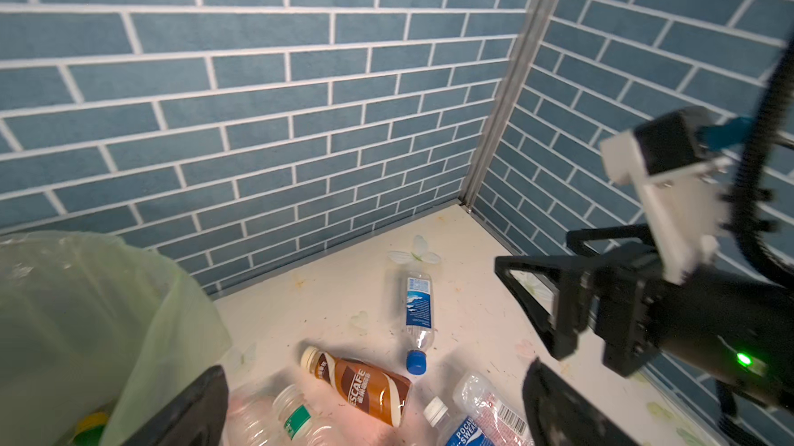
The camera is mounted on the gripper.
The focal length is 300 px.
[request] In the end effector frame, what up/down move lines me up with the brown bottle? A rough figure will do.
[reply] 31 cm down
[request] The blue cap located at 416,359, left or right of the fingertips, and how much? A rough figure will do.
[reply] 7 cm to the right
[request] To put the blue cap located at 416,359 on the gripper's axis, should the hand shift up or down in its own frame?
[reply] Down
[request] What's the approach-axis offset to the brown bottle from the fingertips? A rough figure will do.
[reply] About 20 cm
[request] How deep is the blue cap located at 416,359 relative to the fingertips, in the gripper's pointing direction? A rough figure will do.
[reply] About 26 cm
